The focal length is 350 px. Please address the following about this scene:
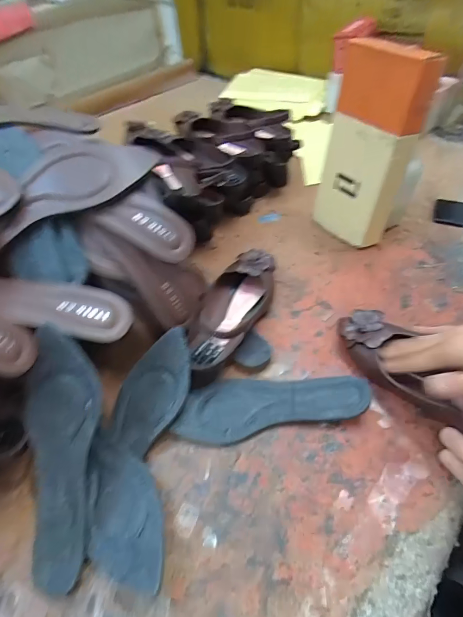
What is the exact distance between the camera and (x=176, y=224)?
0.39 metres

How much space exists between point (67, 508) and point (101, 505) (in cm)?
3.4

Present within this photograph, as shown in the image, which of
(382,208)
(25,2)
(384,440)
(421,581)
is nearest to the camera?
(421,581)

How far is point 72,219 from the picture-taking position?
36.9 cm

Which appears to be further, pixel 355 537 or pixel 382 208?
pixel 382 208

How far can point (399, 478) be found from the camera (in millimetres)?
365

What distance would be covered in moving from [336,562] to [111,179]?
441 millimetres

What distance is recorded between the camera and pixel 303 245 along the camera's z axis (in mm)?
639

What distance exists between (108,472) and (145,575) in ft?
0.35

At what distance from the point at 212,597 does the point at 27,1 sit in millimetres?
1286

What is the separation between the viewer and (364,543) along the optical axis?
0.33m

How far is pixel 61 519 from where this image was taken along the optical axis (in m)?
0.34

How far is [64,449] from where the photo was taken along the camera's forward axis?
1.147 ft

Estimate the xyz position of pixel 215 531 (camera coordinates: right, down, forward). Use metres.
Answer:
(-0.016, 0.221, 0.348)

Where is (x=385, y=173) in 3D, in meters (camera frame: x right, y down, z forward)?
(0.228, -0.200, 0.520)

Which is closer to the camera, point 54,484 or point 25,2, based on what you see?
point 54,484

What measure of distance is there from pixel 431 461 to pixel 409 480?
0.111ft

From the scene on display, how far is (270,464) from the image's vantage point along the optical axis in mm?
386

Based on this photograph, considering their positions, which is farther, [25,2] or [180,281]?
[25,2]

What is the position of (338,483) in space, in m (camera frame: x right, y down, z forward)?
(0.112, 0.184, 0.370)

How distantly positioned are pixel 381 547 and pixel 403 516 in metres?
0.04

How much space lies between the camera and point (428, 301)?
0.53 meters

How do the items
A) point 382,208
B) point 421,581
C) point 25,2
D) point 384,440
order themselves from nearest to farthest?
point 421,581 → point 384,440 → point 382,208 → point 25,2
